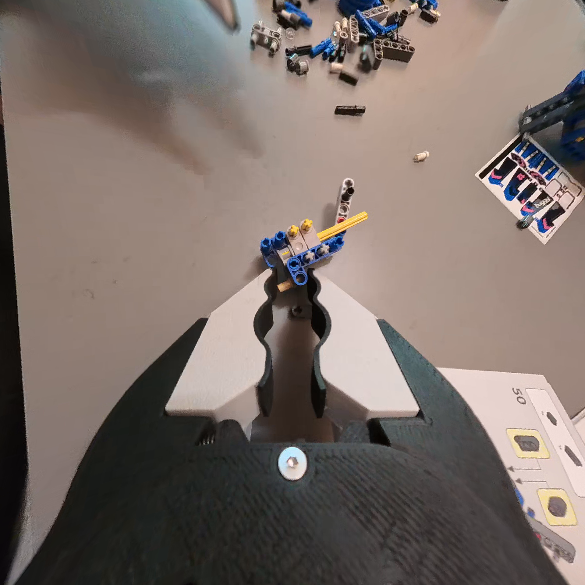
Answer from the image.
What's the distance to the spot at pixel (x=125, y=13) from the camera position, in millimeters? A rough figure will do.
184 millimeters.
what is distance of the spot at pixel (x=343, y=204) to the camera
Use millimeters. A rough figure will do.
156 millimeters.
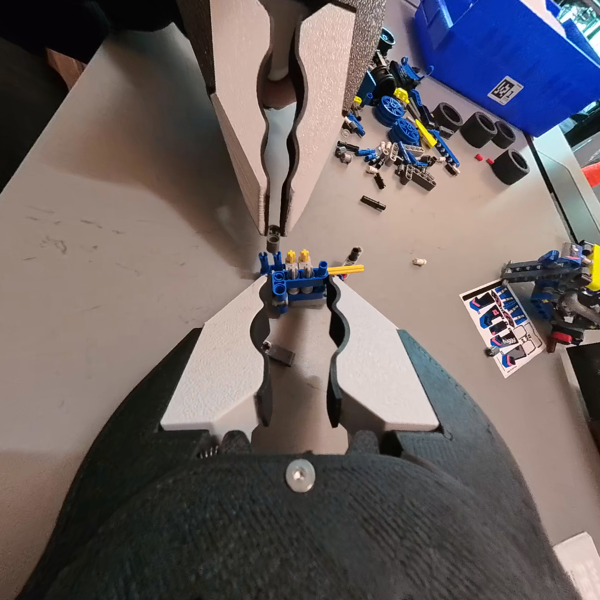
What's the distance to the part-built model at pixel (x=568, y=292) from the camera position, in millimeters? A rough figure will do.
236 millimeters.
what is distance of the grey table at pixel (x=130, y=259) to the camera
Use millimeters. A rough figure will do.
140 millimeters.
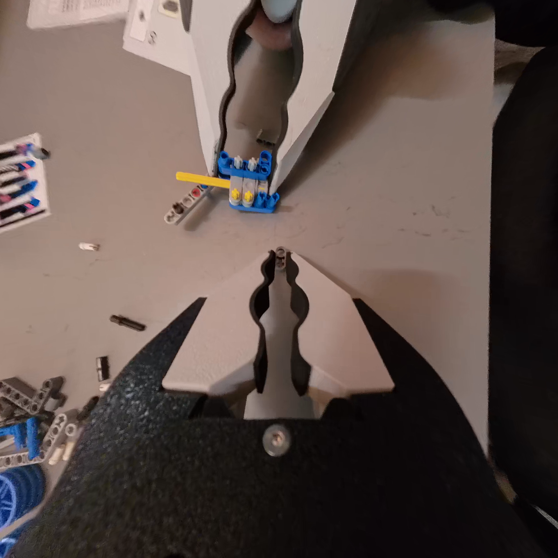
What's the distance to the spot at pixel (x=39, y=287) from the camera position, in millimeters? A rough figure will do.
178 millimeters.
what is distance of the spot at pixel (x=540, y=432) to the camera
Use millimeters. A rough figure will do.
141 millimeters.
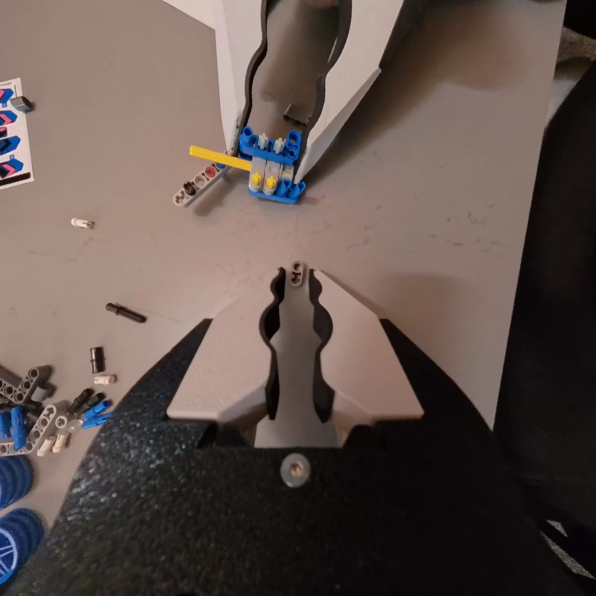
What's the distance to the grey beam at pixel (x=198, y=183) from the camera position, in millimeters? A rough figure will do.
148 millimeters.
what is distance of the small grey two-hole connector at pixel (x=297, y=274) to the camera
Use millimeters. A rough figure will do.
157 millimeters.
